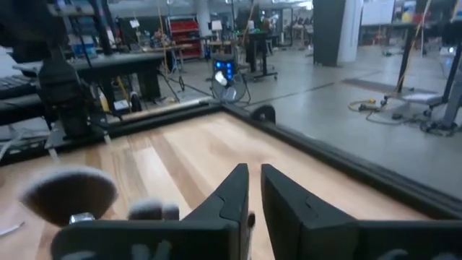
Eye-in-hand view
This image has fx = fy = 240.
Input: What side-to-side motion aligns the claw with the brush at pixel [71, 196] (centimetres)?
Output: About 12.7 cm left.
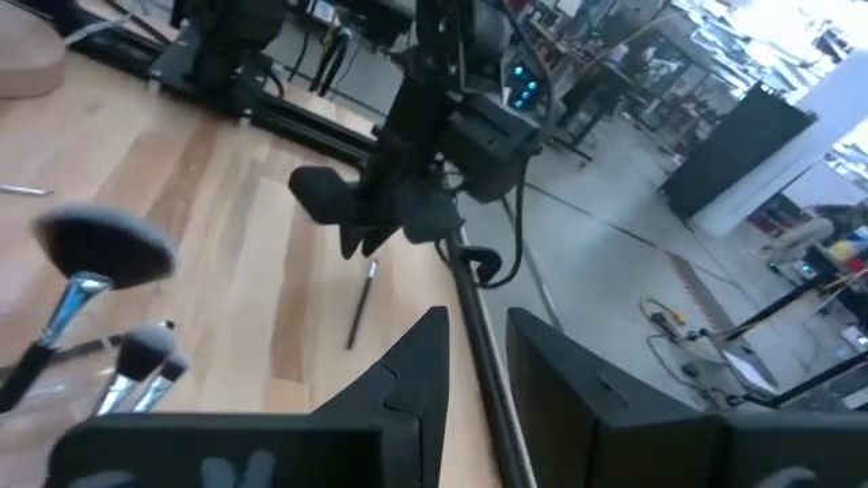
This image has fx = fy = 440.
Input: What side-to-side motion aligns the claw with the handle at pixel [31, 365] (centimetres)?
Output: About 22.3 cm left.
